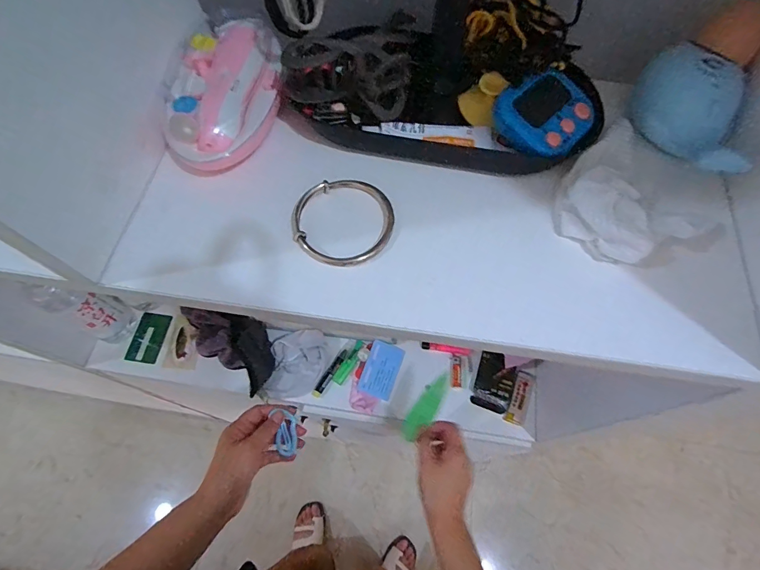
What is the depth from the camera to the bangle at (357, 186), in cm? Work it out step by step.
Edges: (290, 221), (395, 221)
True span parallel to the image plane ≈ 7.2 cm
Apparent span = 395 − 290 = 105 px
Focal length ≈ 410 px
Distance = focal length × true span ÷ apparent span = 410 × 7.2 ÷ 105 = 28.1 cm
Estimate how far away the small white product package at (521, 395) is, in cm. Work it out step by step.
Edges: (529, 372), (512, 424)
True span parallel to the image plane ≈ 8.5 cm
Apparent span = √((529 − 512)² + (424 − 372)²) = 55 px
Distance = focal length × true span ÷ apparent span = 410 × 8.5 ÷ 55 = 63.4 cm
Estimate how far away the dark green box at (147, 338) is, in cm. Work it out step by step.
Edges: (158, 314), (139, 363)
True span parallel to the image plane ≈ 8.9 cm
Apparent span = √((158 − 139)² + (363 − 314)²) = 53 px
Distance = focal length × true span ÷ apparent span = 410 × 8.9 ÷ 53 = 68.8 cm
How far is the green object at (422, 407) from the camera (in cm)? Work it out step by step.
Edges: (449, 374), (405, 439)
True span parallel to the image plane ≈ 10.6 cm
Apparent span = √((449 − 405)² + (439 − 374)²) = 78 px
Distance = focal length × true span ÷ apparent span = 410 × 10.6 ÷ 78 = 55.7 cm
